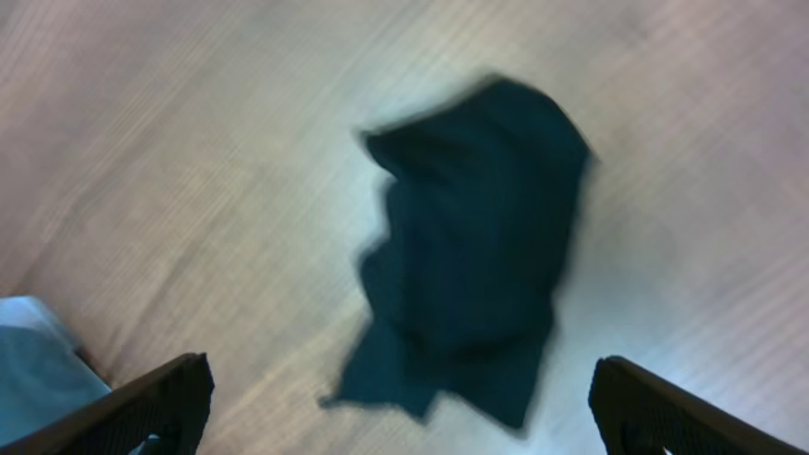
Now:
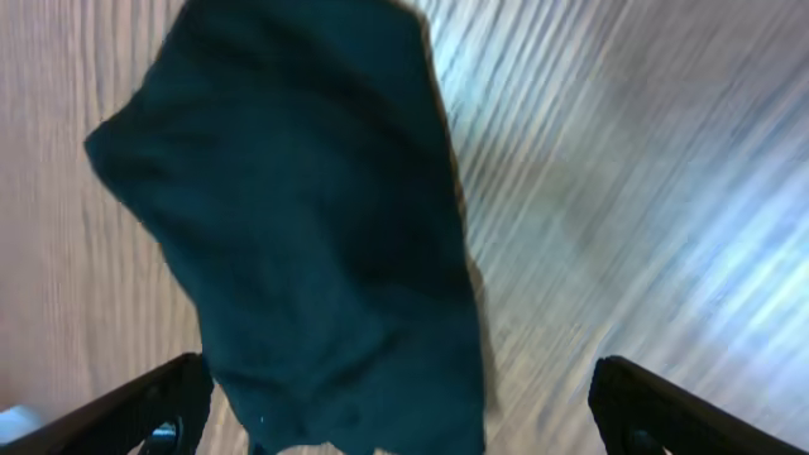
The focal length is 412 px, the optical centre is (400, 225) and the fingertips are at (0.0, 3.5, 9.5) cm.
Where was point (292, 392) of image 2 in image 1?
[427, 352]
